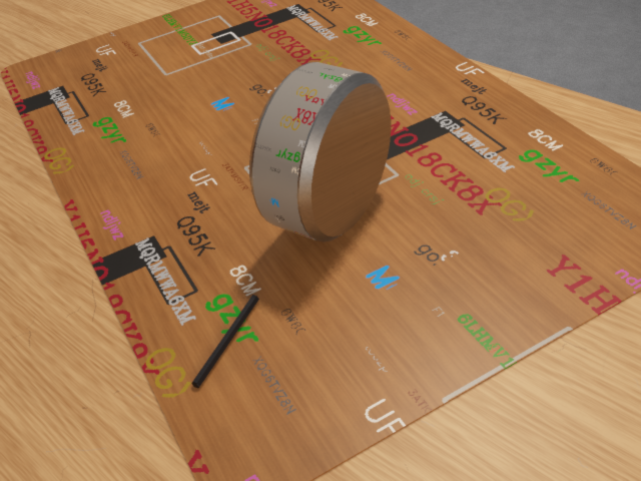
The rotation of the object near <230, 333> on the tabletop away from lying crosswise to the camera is 65°.
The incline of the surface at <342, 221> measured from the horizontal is 90°.
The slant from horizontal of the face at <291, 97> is 20°.
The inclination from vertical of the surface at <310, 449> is 90°.
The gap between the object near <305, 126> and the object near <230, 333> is 3.6 centimeters.
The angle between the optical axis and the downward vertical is 47°.
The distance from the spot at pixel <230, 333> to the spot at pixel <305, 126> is 10.0 centimeters.
